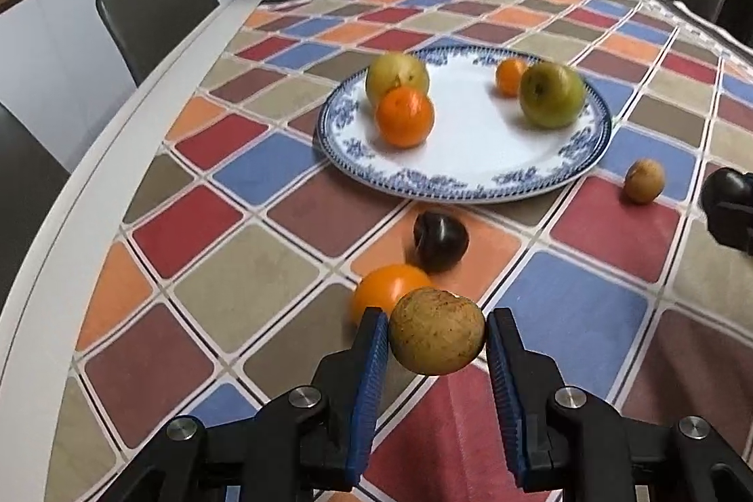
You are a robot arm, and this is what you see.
Looking at the small orange located at x=405, y=110, how wide is it?
Answer:
3.9 cm
Would you say the yellow-green fruit located at x=435, y=327 or the blue-rimmed white plate located at x=480, y=153 is farther from the camera?
Answer:
the blue-rimmed white plate
Tell me the distance between the small orange located at x=405, y=110 and the blue-rimmed white plate located at x=480, y=153.
Answer:
5.7 cm
